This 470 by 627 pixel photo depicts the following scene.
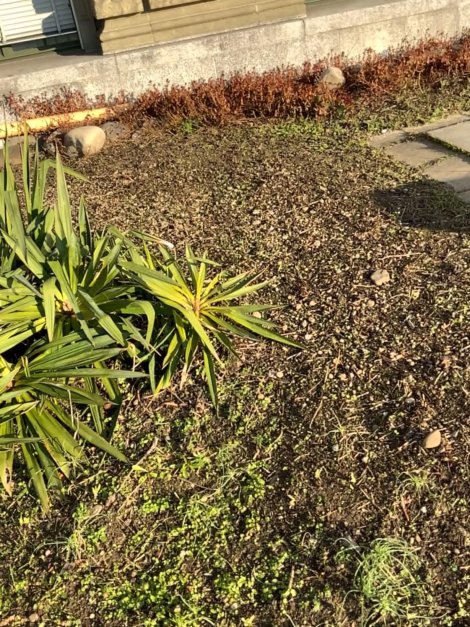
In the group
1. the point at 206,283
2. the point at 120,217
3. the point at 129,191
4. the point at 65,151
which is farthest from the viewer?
the point at 65,151

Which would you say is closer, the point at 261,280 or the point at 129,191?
the point at 261,280

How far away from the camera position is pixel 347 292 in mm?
2490

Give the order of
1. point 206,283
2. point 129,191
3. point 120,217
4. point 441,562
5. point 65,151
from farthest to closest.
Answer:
point 65,151 → point 129,191 → point 120,217 → point 206,283 → point 441,562

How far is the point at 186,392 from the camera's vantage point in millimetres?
2102

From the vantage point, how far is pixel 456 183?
3372 mm

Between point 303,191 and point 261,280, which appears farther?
point 303,191

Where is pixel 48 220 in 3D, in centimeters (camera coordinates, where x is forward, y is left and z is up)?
(228, 70, 35)

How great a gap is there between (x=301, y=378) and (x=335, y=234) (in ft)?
3.68

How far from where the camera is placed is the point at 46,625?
4.90ft

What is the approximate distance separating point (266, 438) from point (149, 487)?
0.38 metres

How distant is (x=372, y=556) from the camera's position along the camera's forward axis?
147 centimetres

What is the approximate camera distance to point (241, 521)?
1.64 m

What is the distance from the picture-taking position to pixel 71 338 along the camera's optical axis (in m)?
2.14

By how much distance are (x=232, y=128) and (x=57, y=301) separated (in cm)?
308

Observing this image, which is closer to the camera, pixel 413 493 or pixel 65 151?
pixel 413 493

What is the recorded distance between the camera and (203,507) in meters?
1.70

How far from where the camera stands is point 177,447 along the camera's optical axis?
6.30 feet

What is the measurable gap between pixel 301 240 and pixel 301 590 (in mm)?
1841

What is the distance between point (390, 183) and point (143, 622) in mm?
2730

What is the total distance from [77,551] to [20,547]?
0.18 m

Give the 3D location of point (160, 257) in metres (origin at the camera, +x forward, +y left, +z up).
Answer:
(2.64, 0.32, 0.24)

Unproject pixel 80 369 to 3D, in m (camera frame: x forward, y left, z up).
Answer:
(2.10, 0.53, -0.20)
